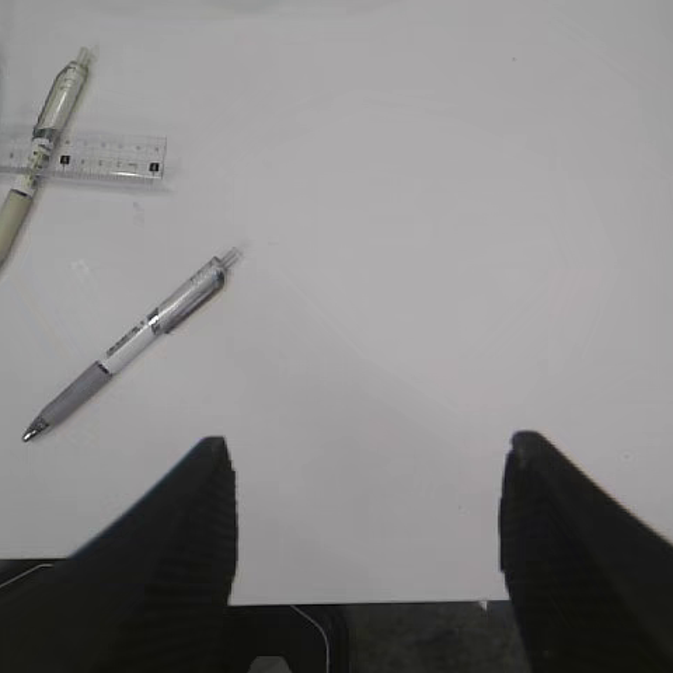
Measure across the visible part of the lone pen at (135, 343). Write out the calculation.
True span ~ 15.0 cm
Opposite edges: (24, 440), (239, 253)
Span in pixels = sqrt((239 - 24)**2 + (440 - 253)**2) = 285 px
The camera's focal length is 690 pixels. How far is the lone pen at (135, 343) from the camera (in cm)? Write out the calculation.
Distance from the camera = focal length * true span / span in pixels = 690 * 15.0 / 285 = 36.3 cm
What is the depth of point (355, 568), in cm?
36.4
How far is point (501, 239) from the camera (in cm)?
39.8
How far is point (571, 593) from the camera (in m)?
0.09
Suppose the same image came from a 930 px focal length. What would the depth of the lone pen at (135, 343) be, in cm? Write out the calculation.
Distance from the camera = focal length * true span / span in pixels = 930 * 15.0 / 285 = 48.9 cm
